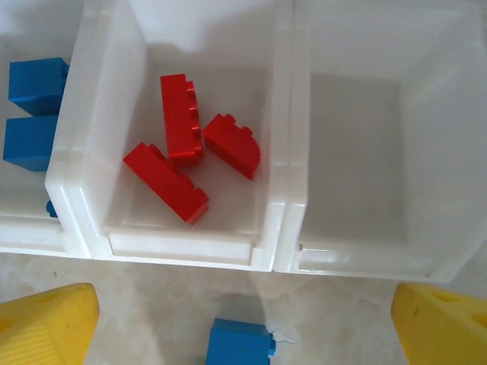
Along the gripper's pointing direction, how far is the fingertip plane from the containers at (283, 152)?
0.089 meters.
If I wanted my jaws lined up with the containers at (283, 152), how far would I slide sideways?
Right: 0.022 meters.
